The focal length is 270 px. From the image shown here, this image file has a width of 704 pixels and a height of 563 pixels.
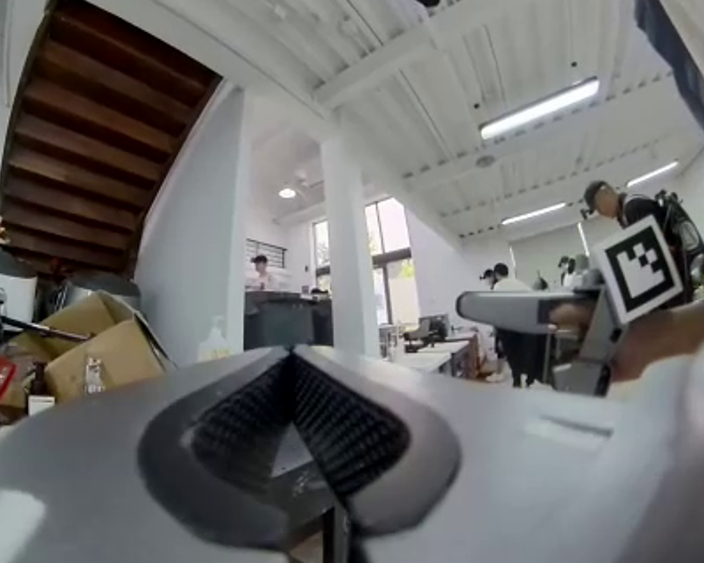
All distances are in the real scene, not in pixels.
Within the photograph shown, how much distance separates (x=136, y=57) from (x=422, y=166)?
3.177 metres

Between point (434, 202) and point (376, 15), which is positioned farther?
point (434, 202)

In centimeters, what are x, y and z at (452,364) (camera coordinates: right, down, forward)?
(108.1, 89.6, 293.8)

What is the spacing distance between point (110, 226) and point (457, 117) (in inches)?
136.90

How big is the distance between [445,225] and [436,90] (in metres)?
3.516

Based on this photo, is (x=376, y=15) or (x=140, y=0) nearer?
(x=140, y=0)

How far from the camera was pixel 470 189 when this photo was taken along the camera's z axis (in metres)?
3.959

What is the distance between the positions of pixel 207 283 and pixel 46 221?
172.6 cm

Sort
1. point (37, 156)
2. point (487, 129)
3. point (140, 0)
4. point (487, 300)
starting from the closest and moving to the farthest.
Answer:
point (487, 300), point (140, 0), point (37, 156), point (487, 129)

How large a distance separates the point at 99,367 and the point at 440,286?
6.848 metres

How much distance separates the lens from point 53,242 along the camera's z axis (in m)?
1.387

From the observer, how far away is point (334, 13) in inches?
44.81

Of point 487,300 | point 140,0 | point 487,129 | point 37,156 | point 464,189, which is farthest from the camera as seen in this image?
point 464,189

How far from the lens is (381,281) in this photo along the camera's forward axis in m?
7.504

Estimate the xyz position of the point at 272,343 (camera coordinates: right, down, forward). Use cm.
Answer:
(-43.0, 35.9, 146.7)

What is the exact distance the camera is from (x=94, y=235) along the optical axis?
1.602 meters

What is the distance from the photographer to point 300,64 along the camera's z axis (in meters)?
1.482

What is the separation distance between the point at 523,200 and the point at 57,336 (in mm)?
5745

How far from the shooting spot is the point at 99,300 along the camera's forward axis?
840 mm

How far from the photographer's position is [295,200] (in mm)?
7194

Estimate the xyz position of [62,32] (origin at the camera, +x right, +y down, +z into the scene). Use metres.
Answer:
(-1.601, -1.382, 0.487)

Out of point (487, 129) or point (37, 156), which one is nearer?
point (37, 156)

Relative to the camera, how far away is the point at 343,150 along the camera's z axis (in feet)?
6.387
